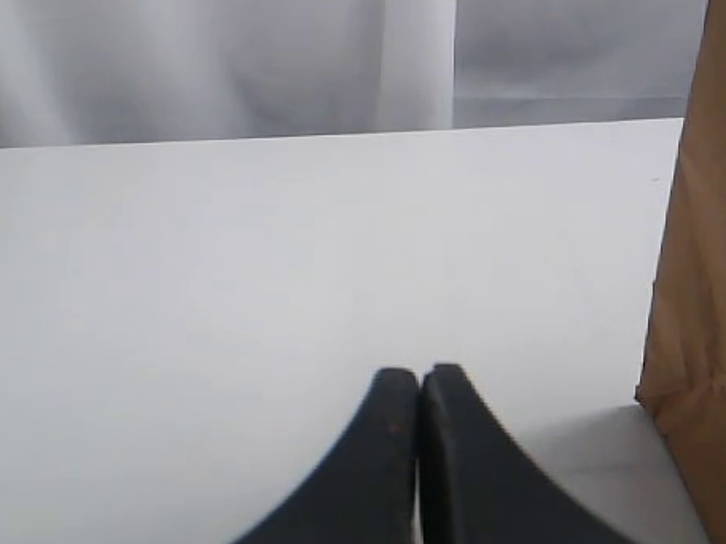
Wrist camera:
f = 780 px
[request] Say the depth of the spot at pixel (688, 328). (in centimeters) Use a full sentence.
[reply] The range from the camera to the spot at pixel (688, 328) is 31 centimeters.
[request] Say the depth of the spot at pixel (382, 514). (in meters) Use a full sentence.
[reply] From the lens, the spot at pixel (382, 514) is about 0.08 meters away.
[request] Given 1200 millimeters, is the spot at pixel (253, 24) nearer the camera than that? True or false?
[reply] True.
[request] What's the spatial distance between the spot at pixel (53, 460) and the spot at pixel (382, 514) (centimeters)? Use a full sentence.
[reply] Going straight from the spot at pixel (53, 460) to the spot at pixel (382, 514) covers 34 centimeters.
